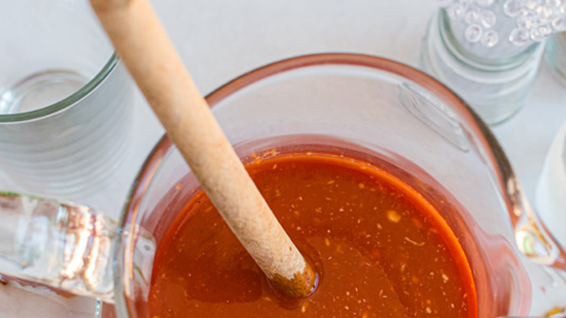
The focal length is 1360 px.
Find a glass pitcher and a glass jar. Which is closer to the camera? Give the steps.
Glass pitcher: at (102, 317), depth ≈ 44.1 cm
Glass jar: at (480, 68), depth ≈ 51.5 cm
Depths: 44.1 < 51.5
Closer to the camera: glass pitcher
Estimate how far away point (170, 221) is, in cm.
44.5
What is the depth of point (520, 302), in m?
0.423
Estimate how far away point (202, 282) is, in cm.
43.3
